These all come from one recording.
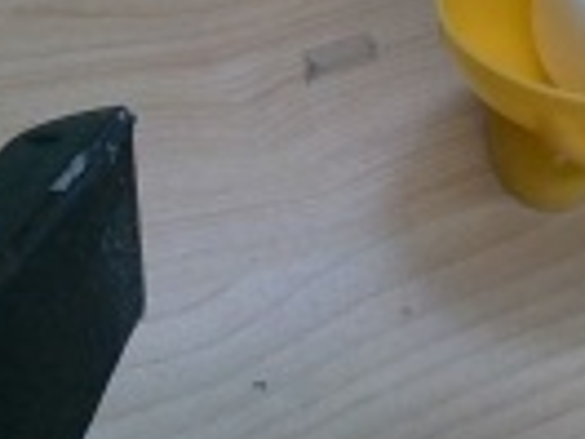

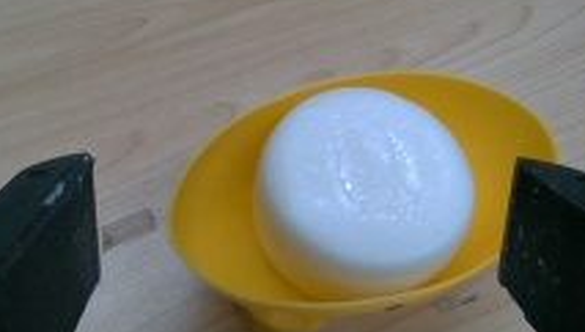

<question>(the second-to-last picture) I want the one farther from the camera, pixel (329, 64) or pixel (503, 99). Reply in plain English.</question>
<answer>The more distant is pixel (329, 64).</answer>
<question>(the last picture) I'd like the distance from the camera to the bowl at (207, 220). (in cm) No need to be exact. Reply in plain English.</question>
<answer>It's 18 cm away.</answer>
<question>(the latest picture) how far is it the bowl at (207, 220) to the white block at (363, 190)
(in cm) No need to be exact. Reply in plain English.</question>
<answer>I get 5 cm.</answer>
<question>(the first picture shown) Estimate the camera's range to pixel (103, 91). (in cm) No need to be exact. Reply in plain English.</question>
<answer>Maybe 26 cm.</answer>
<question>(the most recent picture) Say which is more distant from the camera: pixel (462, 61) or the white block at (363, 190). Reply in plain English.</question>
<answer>Pixel (462, 61) is further.</answer>
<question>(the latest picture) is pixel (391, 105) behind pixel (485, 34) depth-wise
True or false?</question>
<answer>False</answer>
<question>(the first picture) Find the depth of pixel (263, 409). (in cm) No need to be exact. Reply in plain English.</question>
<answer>About 22 cm from the camera.</answer>
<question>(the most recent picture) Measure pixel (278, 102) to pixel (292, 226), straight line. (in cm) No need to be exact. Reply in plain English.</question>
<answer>Estimated: 5 cm.</answer>
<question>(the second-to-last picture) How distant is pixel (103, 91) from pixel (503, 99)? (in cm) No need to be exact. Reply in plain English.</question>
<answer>Best guess: 11 cm.</answer>
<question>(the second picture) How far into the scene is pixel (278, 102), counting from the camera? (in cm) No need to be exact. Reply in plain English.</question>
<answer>Estimated at 19 cm.</answer>
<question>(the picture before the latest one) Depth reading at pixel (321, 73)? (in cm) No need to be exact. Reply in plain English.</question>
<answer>Close to 26 cm.</answer>
